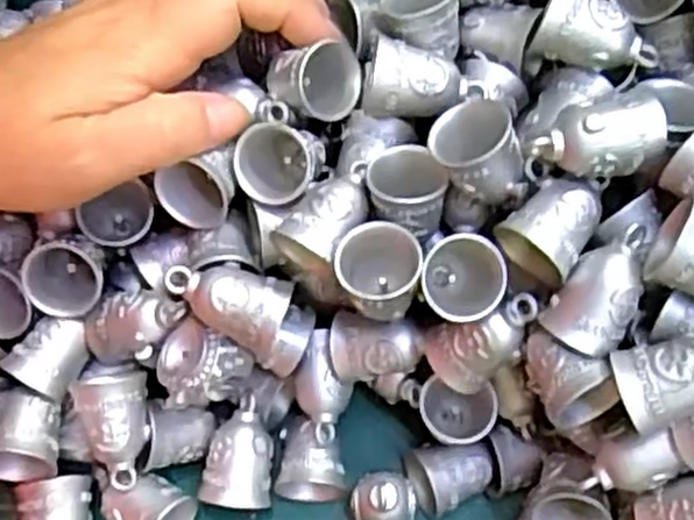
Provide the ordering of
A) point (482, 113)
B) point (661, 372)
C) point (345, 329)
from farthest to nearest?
point (345, 329) → point (482, 113) → point (661, 372)

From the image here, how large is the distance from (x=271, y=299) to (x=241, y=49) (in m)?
0.099

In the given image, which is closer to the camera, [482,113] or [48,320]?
[482,113]

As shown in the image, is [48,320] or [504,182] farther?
[48,320]

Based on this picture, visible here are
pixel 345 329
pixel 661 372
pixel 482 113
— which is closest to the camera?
pixel 661 372

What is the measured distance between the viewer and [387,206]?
252mm

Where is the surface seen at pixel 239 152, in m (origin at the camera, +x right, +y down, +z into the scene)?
(-0.033, -0.033, 0.267)

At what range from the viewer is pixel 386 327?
27.6cm

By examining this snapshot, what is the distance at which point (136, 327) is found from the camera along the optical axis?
0.280 meters

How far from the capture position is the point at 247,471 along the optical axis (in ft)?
0.931

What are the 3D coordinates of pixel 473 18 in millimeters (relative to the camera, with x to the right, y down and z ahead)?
(40, -77, 273)

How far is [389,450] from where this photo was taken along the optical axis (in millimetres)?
310

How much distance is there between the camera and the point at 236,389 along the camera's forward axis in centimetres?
29.7

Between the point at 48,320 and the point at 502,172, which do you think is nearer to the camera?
the point at 502,172

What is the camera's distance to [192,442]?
11.54 inches

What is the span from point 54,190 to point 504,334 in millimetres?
139

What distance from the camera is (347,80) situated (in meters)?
0.276

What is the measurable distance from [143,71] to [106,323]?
8.4cm

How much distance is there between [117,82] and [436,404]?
0.491ft

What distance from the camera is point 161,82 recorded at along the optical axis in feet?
0.845

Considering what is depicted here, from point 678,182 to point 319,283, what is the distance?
0.398 ft

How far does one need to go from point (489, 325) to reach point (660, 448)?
5.9cm

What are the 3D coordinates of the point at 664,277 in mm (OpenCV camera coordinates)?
(84, 5, 224)
